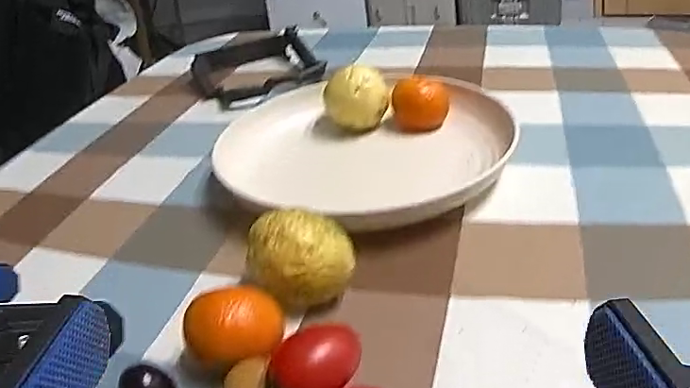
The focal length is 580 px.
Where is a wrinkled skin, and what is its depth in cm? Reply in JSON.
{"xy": [299, 258], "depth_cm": 25.9}
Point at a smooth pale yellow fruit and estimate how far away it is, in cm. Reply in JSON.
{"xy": [356, 100], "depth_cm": 43.0}
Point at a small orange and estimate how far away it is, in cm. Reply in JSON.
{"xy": [420, 102], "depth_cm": 42.9}
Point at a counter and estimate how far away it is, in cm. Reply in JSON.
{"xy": [651, 154], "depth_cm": 37.3}
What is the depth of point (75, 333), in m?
0.096
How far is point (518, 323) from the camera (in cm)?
25.4
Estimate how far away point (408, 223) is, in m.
0.317
